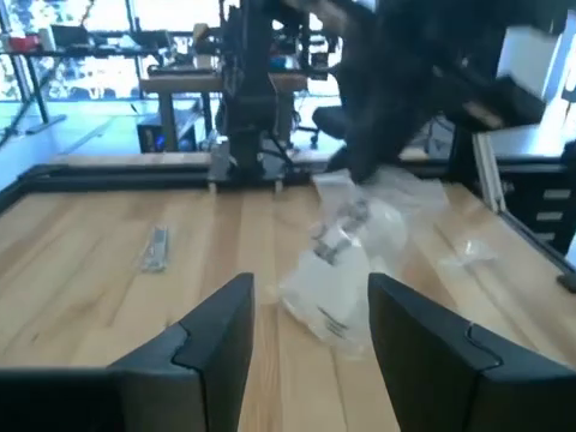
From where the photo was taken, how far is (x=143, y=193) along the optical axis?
0.62 meters

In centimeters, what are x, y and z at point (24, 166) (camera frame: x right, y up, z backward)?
(-206.6, 39.1, -299.1)

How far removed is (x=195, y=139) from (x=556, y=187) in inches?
89.55

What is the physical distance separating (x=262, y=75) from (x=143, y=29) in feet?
12.71

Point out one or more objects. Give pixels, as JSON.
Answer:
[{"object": "hanging packet", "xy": [346, 270]}]

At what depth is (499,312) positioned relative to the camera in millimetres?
372

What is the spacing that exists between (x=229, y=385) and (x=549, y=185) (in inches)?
29.60

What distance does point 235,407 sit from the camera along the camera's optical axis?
0.08 metres

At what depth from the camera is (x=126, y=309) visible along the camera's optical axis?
0.38 meters

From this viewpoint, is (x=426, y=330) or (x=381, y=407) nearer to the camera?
(x=426, y=330)

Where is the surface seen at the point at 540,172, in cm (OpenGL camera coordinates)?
(42.5, 7.4, -65.6)

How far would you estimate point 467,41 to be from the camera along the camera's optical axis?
0.684 feet

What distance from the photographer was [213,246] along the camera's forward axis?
18.96 inches

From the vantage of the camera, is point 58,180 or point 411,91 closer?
point 411,91

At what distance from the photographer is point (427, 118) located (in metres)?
0.22

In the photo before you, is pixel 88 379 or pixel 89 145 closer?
pixel 88 379

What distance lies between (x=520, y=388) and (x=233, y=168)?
61.8 centimetres

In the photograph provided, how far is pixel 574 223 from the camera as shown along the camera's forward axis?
694mm
